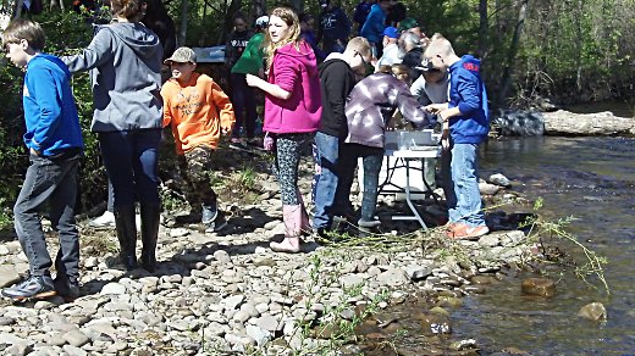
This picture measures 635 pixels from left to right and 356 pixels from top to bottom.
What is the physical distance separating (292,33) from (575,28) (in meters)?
18.8

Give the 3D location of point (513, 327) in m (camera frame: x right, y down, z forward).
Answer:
(1.42, 1.08, 6.72)

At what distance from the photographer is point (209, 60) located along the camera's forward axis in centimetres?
1373

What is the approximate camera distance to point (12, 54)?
5892mm

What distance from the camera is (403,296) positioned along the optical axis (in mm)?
7274

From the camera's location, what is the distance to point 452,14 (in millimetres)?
21431

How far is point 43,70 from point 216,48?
8.53 meters

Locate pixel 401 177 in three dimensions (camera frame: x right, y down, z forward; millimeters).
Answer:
(899, -7, 9900)

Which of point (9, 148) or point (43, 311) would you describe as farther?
point (9, 148)

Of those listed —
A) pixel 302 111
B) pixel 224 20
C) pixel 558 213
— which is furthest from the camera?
pixel 224 20

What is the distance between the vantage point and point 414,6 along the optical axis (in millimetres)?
21523

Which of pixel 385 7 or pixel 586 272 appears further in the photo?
pixel 385 7

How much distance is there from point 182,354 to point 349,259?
8.86 feet

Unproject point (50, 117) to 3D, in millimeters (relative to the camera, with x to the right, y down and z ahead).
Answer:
(-1694, -384, 5800)

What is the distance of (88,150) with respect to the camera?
8832 mm

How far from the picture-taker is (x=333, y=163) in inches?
323

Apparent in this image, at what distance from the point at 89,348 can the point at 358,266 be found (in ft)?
9.44

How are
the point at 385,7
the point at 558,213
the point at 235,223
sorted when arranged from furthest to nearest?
the point at 385,7, the point at 558,213, the point at 235,223

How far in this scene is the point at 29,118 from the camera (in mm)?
5872

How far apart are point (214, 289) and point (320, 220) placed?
1.75m

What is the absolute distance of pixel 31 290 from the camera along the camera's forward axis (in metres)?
5.99

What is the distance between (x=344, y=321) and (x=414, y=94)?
3624 mm
